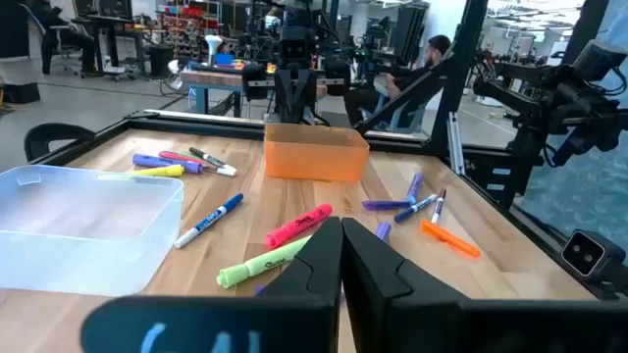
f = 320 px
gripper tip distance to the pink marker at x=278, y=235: 277 mm
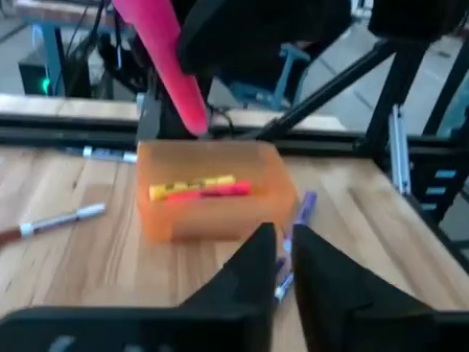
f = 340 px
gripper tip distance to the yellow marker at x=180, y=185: 372 mm
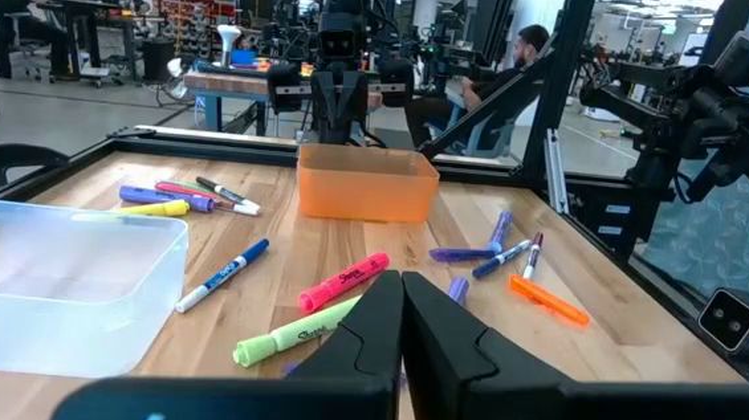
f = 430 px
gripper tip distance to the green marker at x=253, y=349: 235 mm
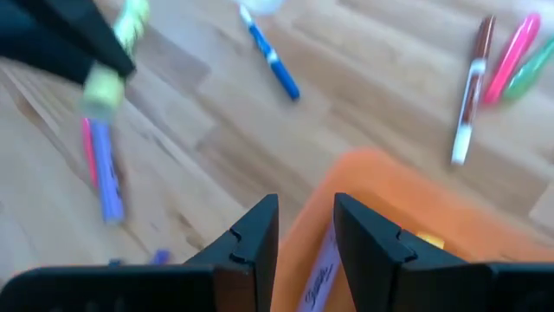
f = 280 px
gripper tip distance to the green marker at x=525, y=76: 242 mm
